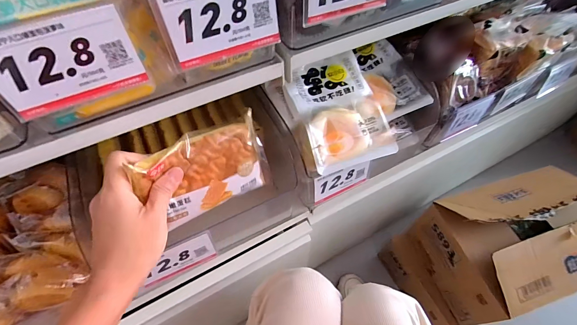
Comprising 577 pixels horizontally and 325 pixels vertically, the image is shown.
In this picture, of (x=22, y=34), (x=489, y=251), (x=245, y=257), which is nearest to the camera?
(x=22, y=34)

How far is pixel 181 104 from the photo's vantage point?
0.303 metres

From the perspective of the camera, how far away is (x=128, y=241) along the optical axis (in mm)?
256

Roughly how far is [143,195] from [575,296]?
0.775m

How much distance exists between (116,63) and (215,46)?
7.9 cm

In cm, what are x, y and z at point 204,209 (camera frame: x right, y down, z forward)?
(-9.7, 5.5, 34.0)

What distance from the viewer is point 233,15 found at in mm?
245

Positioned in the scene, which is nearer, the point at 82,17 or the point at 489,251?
the point at 82,17

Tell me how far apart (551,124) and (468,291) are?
100.8cm

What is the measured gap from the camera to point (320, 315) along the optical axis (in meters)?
0.383

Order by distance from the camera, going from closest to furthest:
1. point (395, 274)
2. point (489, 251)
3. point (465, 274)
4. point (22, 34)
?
point (22, 34)
point (489, 251)
point (465, 274)
point (395, 274)

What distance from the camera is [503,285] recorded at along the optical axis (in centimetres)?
51.7

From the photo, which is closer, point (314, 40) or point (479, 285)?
point (314, 40)

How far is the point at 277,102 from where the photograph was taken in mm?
435

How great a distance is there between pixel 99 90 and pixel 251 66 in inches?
5.66

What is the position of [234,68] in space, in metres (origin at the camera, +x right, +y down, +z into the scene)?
(-0.056, -0.098, 0.306)

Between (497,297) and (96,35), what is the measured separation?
2.268 ft

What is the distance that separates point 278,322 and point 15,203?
361 mm

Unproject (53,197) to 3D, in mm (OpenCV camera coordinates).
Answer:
(-302, 44, 375)

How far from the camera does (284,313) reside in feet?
1.247

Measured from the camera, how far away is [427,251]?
70.0 centimetres

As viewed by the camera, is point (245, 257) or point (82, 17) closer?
point (82, 17)

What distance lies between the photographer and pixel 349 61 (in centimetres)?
42.0
